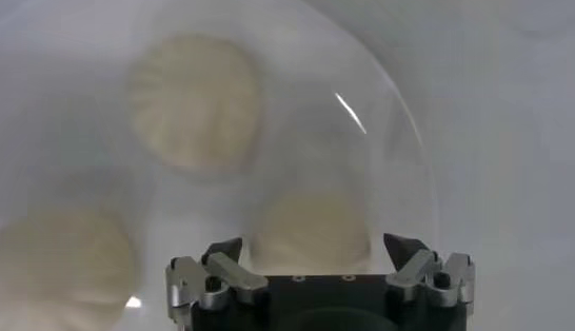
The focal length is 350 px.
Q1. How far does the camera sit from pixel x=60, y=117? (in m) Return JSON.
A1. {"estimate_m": 0.206}

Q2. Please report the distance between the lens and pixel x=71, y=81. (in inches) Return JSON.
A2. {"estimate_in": 8.1}

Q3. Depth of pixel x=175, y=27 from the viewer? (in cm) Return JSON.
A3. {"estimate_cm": 21.5}

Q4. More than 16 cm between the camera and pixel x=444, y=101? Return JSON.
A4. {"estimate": true}

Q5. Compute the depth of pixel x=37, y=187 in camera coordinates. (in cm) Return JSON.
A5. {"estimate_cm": 20.5}

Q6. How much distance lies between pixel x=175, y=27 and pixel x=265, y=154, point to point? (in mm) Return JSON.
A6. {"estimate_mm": 97}

